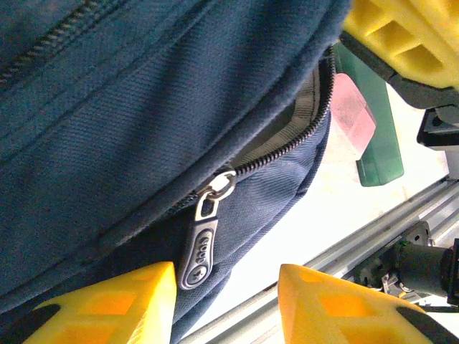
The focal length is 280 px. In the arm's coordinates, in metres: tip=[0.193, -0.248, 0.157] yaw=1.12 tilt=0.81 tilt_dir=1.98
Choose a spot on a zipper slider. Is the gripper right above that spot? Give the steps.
Zipper slider: pixel (195, 268)
Where the gripper would land: (209, 271)
Offset right in the image ≈ -0.006 m
Offset up in the image ≈ 0.001 m
Image right, in the arm's axes = (cos(yaw), sin(yaw)) = (cos(1.12), sin(1.12)) = (0.436, 0.900)
Image up, in the arm's axes = (-sin(yaw), cos(yaw)) = (-0.900, 0.436)
Move = offset right · image right + offset up · image up = -0.006 · (0.436, 0.900) + 0.001 · (-0.900, 0.436) = (-0.004, -0.005) m
New position = tip + move = (0.193, -0.248) + (-0.004, -0.005) = (0.189, -0.253) m
Distance to move = √((-0.004)² + (-0.005)²) = 0.006 m
Lined up (within 0.02 m)? 0.006 < 0.02, so yes
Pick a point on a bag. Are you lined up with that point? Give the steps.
Bag: pixel (139, 102)
Where the gripper would land: (209, 271)
Offset right in the image ≈ -0.035 m
Offset up in the image ≈ 0.050 m
Image right, in the arm's axes = (cos(yaw), sin(yaw)) = (cos(1.12), sin(1.12)) = (0.436, 0.900)
Image up, in the arm's axes = (-sin(yaw), cos(yaw)) = (-0.900, 0.436)
Move = offset right · image right + offset up · image up = -0.035 · (0.436, 0.900) + 0.050 · (-0.900, 0.436) = (-0.060, -0.010) m
New position = tip + move = (0.193, -0.248) + (-0.060, -0.010) = (0.133, -0.258) m
Distance to move = √((-0.060)² + (-0.010)²) = 0.061 m
Lined up (within 0.02 m)? 0.061 ≥ 0.02, so no
